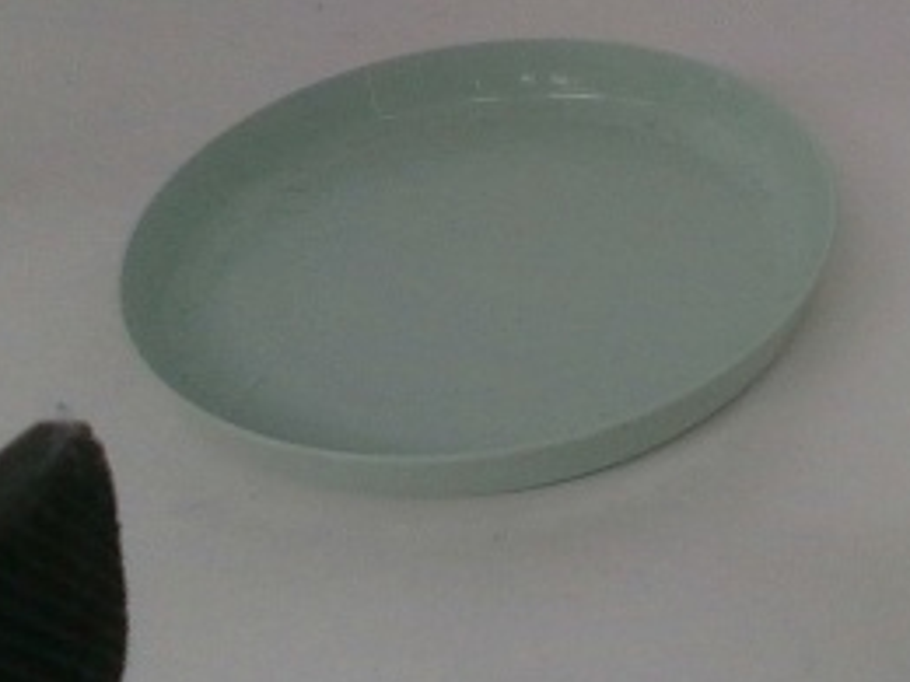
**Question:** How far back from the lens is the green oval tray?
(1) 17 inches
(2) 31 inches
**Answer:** 1

